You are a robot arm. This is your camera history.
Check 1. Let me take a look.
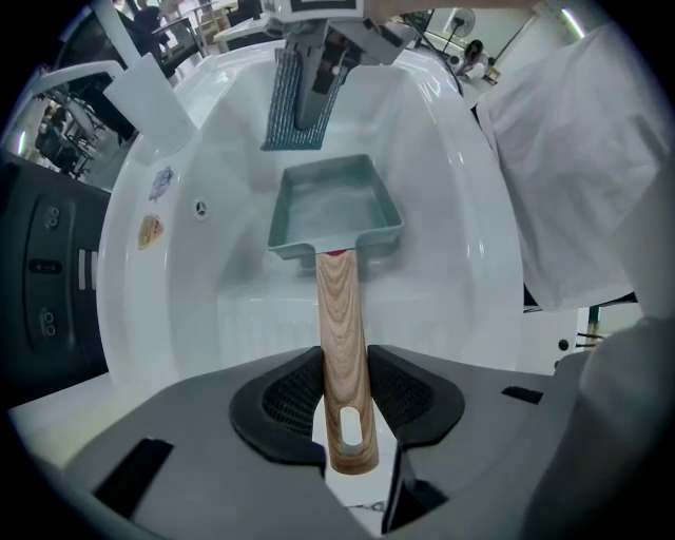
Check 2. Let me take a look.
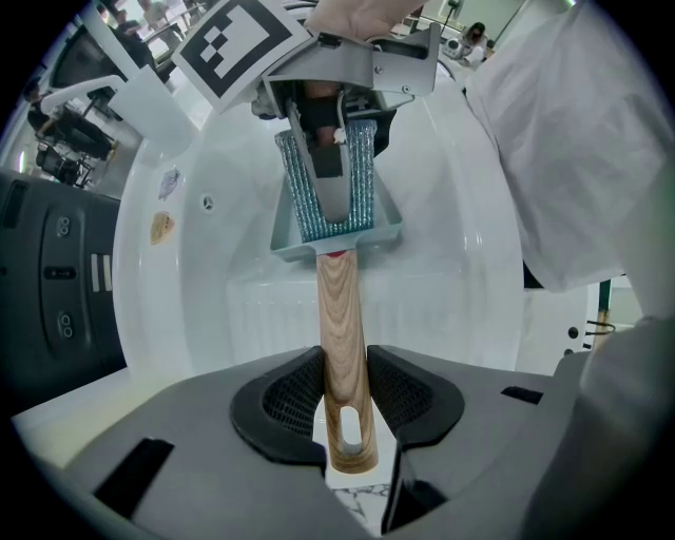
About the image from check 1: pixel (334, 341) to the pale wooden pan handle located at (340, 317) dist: 0.016 meters
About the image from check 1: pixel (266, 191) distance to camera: 0.257 meters
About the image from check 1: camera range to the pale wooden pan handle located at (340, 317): 0.105 meters
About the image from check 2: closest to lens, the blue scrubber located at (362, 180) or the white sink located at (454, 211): the blue scrubber
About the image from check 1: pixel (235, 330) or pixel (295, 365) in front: pixel (295, 365)
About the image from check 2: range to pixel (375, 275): 0.163 meters
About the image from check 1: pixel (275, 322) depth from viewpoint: 0.158 meters
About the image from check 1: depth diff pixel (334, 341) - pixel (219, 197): -0.071 meters
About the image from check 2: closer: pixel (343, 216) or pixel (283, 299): pixel (343, 216)
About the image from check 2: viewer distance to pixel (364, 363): 0.104 meters
